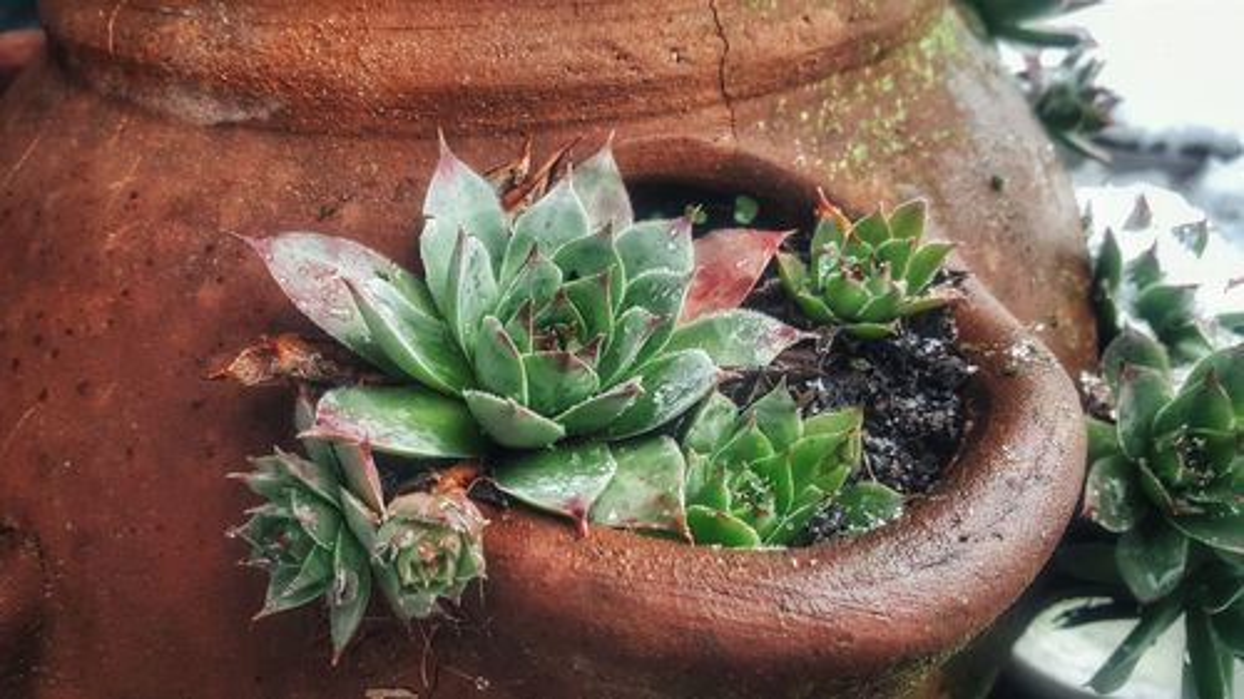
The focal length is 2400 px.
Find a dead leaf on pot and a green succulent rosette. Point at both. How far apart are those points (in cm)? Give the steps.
Dead leaf on pot: at (289, 364), depth ≈ 39.7 cm
Green succulent rosette: at (521, 322), depth ≈ 38.7 cm
Gap in the image plane ≈ 3.9 cm
Depth gap = 39.7 - 38.7 = 1.0 cm
Straight-line distance = √(gap in the image plane² + depth gap²) = √(3.9² + 1.0²) = 4.0 cm
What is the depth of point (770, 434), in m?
0.407
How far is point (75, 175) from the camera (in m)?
0.446
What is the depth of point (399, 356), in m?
0.386
